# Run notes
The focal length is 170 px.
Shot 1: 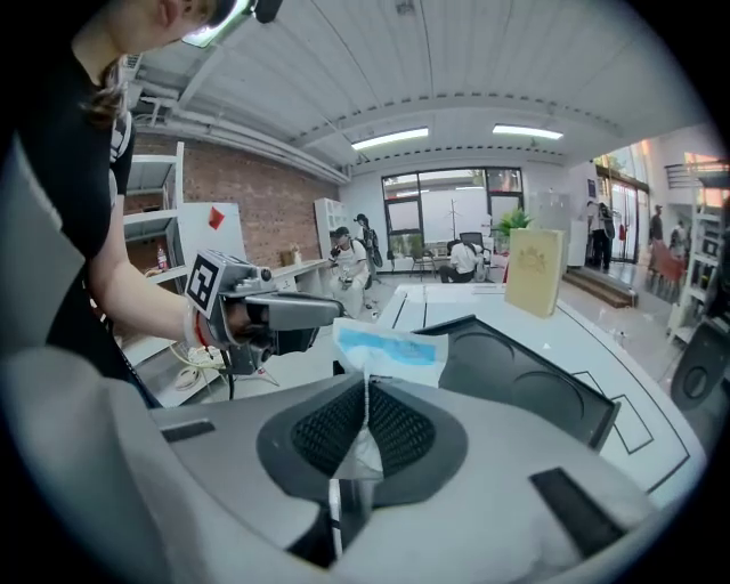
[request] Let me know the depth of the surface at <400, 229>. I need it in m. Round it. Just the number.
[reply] 4.4
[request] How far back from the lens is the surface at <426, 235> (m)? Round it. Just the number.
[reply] 4.2
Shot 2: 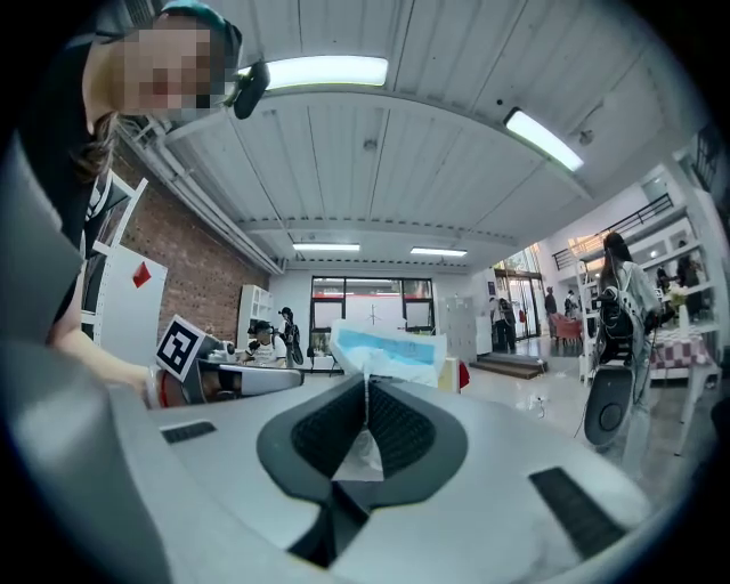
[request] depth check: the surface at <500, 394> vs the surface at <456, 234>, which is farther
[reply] surface at <456, 234>
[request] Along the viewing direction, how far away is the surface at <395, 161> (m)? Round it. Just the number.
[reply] 1.8
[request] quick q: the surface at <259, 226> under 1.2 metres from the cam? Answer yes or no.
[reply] no
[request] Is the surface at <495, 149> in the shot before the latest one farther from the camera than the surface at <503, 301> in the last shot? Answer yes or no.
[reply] no
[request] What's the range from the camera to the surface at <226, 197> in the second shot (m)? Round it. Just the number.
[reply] 2.1
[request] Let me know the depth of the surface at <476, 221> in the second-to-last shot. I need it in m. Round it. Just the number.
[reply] 3.6
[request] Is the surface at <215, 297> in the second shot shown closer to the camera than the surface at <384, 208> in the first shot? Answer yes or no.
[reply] yes
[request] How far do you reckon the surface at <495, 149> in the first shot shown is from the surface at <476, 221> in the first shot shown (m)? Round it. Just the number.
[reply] 1.9
